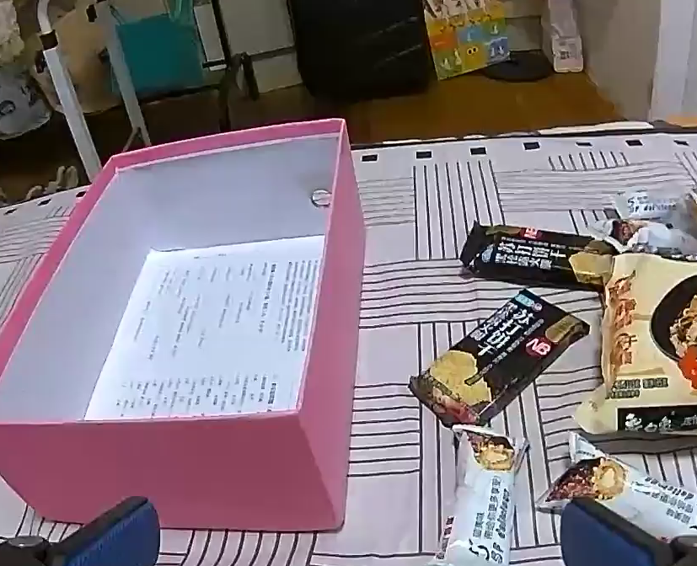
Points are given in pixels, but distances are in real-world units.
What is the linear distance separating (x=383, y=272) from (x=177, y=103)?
127.0 cm

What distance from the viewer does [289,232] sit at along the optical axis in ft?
1.779

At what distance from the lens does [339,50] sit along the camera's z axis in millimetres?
1612

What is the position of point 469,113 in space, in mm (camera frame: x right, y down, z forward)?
(320, -457, 1622)

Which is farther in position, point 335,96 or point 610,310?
point 335,96

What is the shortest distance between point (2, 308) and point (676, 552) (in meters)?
0.585

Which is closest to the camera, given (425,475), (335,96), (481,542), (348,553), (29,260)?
(481,542)

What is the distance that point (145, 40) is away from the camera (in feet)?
4.631

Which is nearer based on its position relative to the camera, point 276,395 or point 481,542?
point 481,542

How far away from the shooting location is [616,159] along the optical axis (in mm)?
569

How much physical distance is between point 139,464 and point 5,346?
130 mm

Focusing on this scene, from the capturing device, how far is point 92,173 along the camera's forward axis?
3.658 feet

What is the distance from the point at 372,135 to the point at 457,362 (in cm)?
126.1

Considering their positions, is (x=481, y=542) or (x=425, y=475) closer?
(x=481, y=542)

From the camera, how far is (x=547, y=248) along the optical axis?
1.501 feet

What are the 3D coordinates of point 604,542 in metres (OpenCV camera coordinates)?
(0.048, 0.047, 0.103)

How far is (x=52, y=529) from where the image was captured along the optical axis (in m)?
0.348

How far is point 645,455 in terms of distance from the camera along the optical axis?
1.078 feet

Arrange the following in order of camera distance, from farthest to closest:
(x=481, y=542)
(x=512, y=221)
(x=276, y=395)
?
(x=512, y=221) > (x=276, y=395) > (x=481, y=542)

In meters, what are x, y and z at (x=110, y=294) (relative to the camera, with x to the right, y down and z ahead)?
(-0.192, 0.006, 0.487)

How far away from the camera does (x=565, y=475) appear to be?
1.024 feet

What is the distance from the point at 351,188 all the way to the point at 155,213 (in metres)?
0.184

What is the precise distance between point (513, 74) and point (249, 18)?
77.5 cm
